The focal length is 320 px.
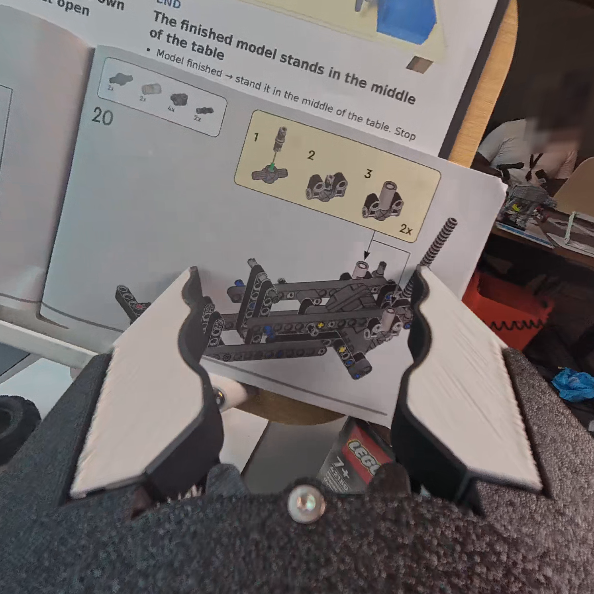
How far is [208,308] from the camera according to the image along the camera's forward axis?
0.510ft

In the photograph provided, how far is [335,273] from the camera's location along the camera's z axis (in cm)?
14.9

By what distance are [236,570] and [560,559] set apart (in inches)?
1.91

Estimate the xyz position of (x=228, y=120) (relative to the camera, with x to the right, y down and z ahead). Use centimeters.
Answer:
(-3.0, -7.9, 14.4)

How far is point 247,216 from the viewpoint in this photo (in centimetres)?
14.9

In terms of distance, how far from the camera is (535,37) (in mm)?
2527

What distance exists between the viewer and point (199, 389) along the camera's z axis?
0.077m

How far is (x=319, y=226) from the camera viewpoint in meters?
0.147

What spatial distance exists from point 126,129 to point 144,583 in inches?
6.45

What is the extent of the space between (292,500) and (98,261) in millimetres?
148

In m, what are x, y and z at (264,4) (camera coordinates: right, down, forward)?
(-0.013, -0.126, 0.139)

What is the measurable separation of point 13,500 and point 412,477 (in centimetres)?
7.7

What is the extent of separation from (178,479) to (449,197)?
5.68 inches

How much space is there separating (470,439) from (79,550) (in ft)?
0.233

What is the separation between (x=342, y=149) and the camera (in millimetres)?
142

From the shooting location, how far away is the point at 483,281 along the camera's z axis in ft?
5.691

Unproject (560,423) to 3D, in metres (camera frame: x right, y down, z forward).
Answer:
(0.057, 0.027, 0.066)

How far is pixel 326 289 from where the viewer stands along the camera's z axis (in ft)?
0.492
